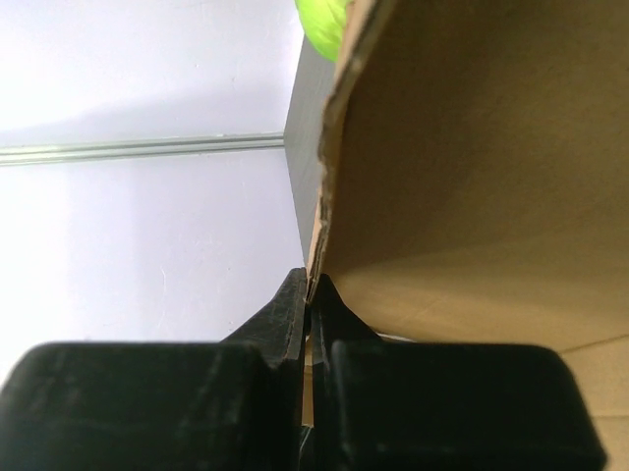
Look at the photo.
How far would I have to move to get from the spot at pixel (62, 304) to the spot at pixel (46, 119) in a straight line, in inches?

14.6 inches

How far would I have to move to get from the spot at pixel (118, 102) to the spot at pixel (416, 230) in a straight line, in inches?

30.5 inches

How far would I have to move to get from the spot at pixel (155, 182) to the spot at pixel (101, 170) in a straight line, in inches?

4.7 inches

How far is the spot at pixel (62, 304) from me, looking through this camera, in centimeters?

77.1 centimeters

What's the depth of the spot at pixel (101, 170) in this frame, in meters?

0.857 meters

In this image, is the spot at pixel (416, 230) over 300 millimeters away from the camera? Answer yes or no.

no

